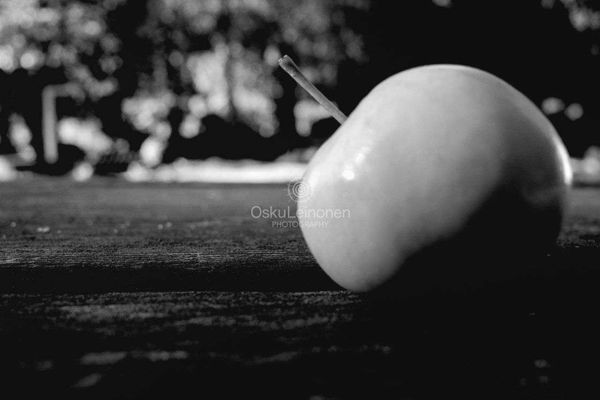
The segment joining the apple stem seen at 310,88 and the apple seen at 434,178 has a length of 6.7 cm.
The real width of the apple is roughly 6.7 cm.
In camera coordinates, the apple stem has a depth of 23.3 cm.
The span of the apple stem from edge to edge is 0.3 cm.
